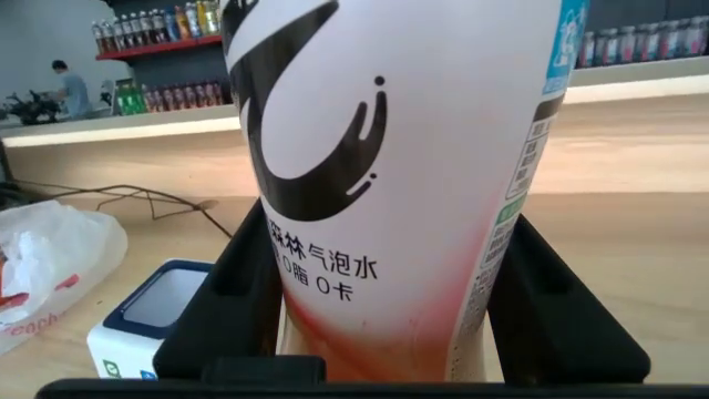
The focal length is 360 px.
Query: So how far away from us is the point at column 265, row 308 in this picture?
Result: 3.1 inches
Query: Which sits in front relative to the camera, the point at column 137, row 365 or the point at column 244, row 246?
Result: the point at column 244, row 246
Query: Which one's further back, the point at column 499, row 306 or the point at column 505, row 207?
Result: the point at column 499, row 306
